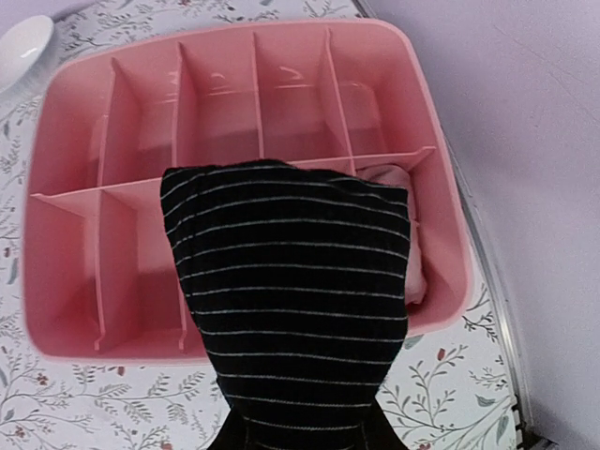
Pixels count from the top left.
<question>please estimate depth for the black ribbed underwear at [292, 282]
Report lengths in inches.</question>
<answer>around 2.5 inches</answer>
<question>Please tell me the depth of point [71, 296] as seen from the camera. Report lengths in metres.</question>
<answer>around 0.214 metres</answer>
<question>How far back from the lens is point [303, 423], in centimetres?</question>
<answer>around 5.8 centimetres</answer>
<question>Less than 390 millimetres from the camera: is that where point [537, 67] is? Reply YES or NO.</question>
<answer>YES</answer>
